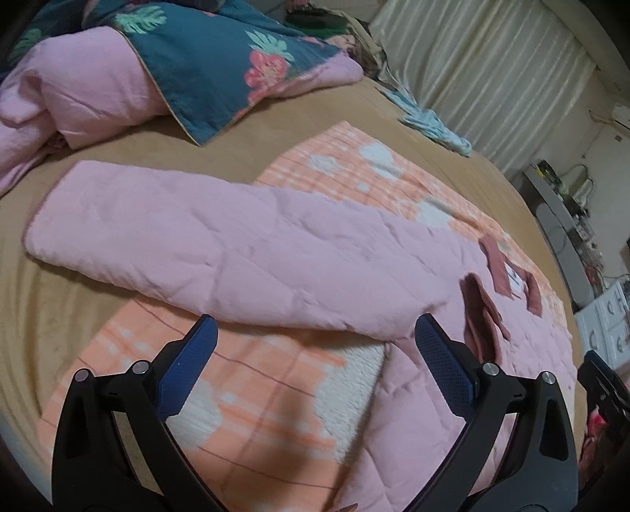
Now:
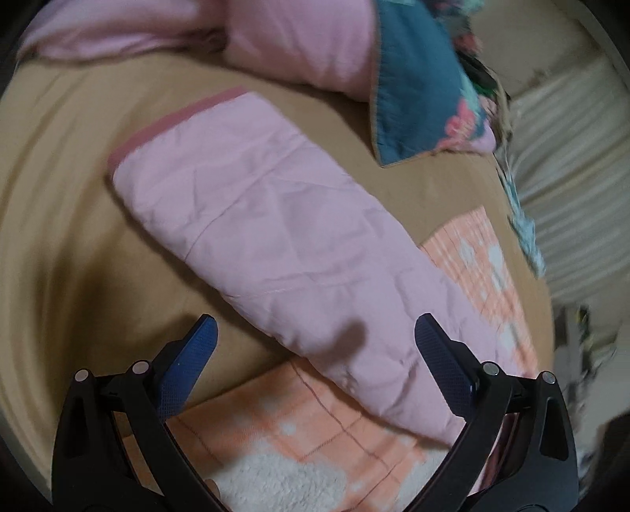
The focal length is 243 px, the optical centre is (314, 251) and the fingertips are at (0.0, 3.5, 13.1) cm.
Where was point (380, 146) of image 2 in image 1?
[192, 133]
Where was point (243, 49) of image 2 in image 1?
[74, 135]
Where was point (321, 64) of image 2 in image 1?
[121, 110]
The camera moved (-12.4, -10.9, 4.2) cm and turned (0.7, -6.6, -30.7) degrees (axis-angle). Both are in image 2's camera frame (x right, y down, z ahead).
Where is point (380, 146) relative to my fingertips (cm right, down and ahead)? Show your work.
Match in image 1: (192, 133)
Lens distortion: too large to triangulate
Depth ≈ 29.9 cm
Right of the camera ≈ 9.0 cm
Down from the camera ≈ -14.2 cm
Offset = (right, down, depth) − fingertips = (9.0, -14.2, 29.9) − (0.0, 3.5, 13.1) = (9.0, -17.7, 16.8) cm
Between the fingers? no
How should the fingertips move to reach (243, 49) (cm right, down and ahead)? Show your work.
Match in image 1: (74, 135)
Lens distortion: too large to triangulate
Depth ≈ 18.5 cm
Right of the camera ≈ -7.5 cm
Down from the camera ≈ -21.7 cm
Offset = (right, down, depth) − fingertips = (-7.5, -21.7, 18.5) − (0.0, 3.5, 13.1) = (-7.5, -25.2, 5.4) cm
Between the fingers? no
